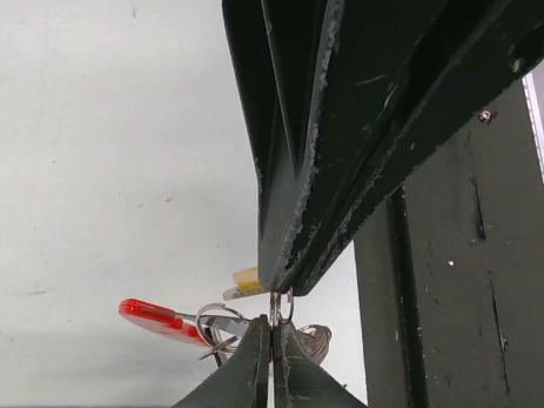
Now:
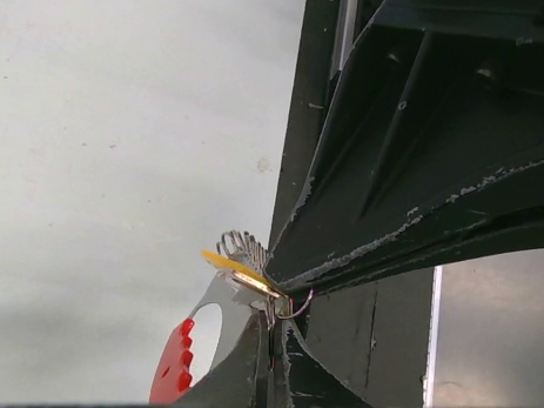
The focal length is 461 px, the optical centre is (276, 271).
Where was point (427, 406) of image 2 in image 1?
out of view
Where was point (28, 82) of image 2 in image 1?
[75, 160]
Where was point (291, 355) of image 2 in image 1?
on the gripper
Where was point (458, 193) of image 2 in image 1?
moved
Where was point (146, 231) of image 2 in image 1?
[222, 278]
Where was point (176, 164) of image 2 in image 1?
[237, 199]
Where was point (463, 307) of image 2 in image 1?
out of view
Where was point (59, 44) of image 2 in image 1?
[95, 113]
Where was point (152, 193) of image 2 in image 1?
[219, 237]
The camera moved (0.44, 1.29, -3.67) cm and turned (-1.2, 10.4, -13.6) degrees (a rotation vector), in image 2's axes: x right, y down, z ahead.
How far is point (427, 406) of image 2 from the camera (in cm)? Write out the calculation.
Same point in image 1: out of view, so can't triangulate
Depth by eye: about 39.9 cm
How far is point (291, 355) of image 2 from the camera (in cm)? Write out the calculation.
Same point in image 1: it moves with the camera, so can't triangulate
Depth by eye: about 10.7 cm
